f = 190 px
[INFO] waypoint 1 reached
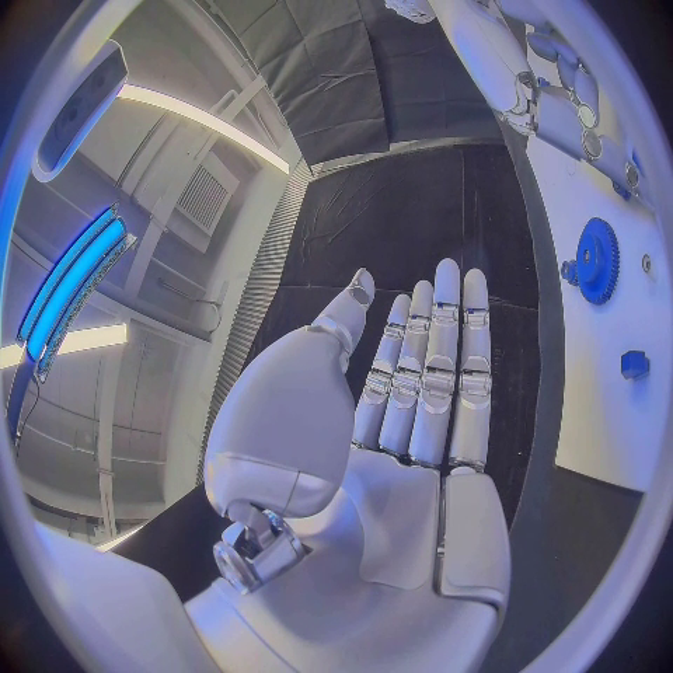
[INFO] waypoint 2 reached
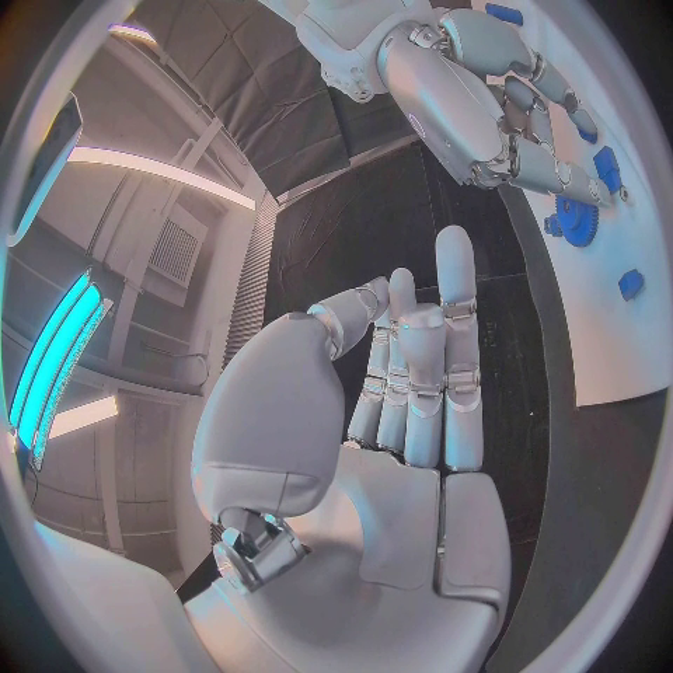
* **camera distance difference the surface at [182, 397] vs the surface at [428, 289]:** 0.60 metres
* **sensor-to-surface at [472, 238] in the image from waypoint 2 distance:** 0.62 metres
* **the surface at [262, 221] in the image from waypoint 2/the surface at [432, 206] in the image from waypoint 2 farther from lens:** The surface at [262, 221] in the image from waypoint 2
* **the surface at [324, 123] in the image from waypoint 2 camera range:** 0.81 metres
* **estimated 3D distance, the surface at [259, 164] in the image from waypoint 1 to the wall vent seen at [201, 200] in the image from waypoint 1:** 0.86 metres
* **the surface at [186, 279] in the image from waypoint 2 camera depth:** 1.57 metres
